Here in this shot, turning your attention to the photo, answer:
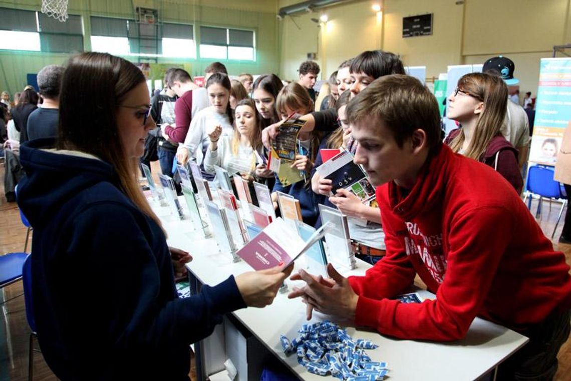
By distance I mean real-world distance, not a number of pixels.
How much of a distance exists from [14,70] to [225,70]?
981cm

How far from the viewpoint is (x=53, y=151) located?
0.90 m

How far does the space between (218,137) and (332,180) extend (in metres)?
1.35

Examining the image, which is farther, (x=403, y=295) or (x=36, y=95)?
(x=36, y=95)

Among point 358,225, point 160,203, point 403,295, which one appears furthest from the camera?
point 160,203

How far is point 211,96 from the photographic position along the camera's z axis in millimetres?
3176

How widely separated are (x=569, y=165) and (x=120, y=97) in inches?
165

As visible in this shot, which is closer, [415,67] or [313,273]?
[313,273]

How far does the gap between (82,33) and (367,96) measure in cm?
1350

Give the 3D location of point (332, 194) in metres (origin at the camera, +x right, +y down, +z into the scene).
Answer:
(0.20, 0.02, 1.83)

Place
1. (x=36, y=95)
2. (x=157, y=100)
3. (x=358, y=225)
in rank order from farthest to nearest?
1. (x=36, y=95)
2. (x=157, y=100)
3. (x=358, y=225)

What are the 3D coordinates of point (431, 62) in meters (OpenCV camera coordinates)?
(3.79, -3.33, 11.05)

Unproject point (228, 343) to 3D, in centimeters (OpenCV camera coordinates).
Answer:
(-22, 60, 165)

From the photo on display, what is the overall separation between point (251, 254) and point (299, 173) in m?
0.99

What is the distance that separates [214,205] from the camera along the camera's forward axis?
5.88ft

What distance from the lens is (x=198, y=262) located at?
176 centimetres

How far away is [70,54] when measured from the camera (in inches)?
38.6

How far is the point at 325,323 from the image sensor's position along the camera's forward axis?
120cm

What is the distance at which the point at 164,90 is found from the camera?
16.2 feet

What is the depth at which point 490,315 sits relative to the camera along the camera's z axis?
4.04 ft

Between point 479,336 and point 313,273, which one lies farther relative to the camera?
point 313,273

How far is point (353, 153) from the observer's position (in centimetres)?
174

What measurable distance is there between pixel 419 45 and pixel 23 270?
37.4ft
